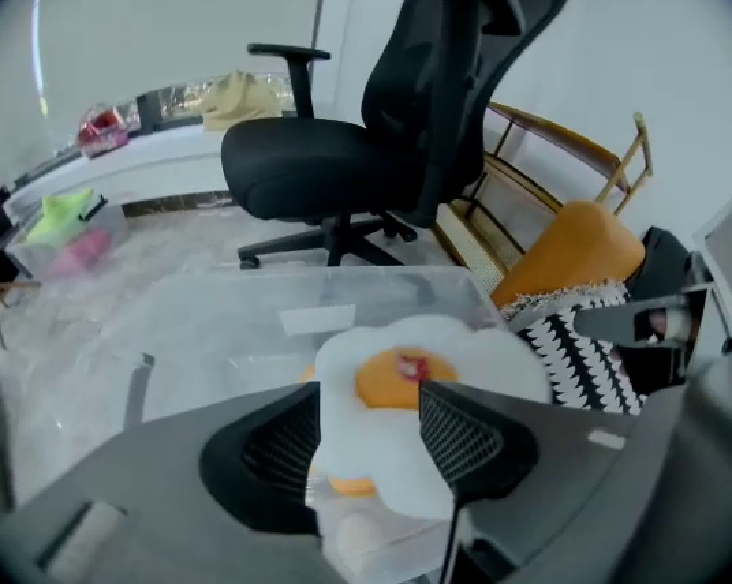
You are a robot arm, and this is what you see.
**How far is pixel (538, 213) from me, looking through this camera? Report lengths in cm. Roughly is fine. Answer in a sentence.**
From the viewpoint of this photo, pixel (538, 213) is 59 cm away.

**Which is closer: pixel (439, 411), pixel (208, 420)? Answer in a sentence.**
In the comparison between pixel (439, 411) and pixel (208, 420), the closer to the camera is pixel (208, 420).

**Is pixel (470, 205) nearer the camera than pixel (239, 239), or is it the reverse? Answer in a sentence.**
Measured from the camera, the closer of pixel (470, 205) and pixel (239, 239) is pixel (239, 239).

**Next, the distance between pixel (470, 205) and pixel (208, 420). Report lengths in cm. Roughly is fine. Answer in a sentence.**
As the crow flies, pixel (470, 205) to pixel (208, 420) is 114 cm.

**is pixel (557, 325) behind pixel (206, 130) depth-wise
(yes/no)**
No.

